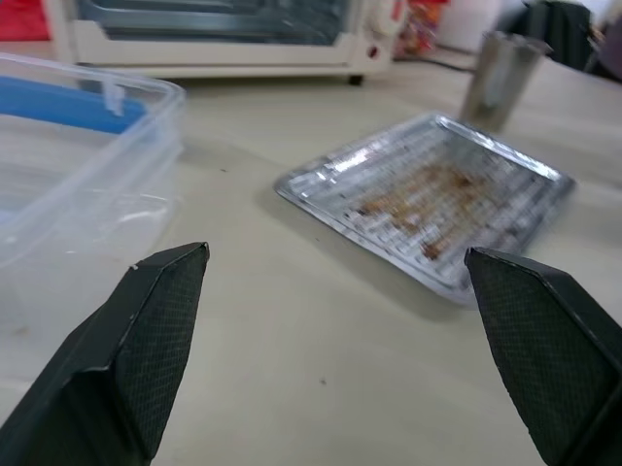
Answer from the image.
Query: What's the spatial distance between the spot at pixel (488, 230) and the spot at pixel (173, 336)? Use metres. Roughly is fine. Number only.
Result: 0.22
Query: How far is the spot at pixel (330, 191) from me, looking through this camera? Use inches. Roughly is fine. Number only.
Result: 10
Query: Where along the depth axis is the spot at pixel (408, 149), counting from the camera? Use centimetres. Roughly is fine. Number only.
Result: 32
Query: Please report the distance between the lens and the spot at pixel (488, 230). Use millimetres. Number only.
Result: 247
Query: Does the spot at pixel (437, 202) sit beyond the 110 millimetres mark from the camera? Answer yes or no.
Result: yes
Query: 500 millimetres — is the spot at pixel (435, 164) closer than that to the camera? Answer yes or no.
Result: yes
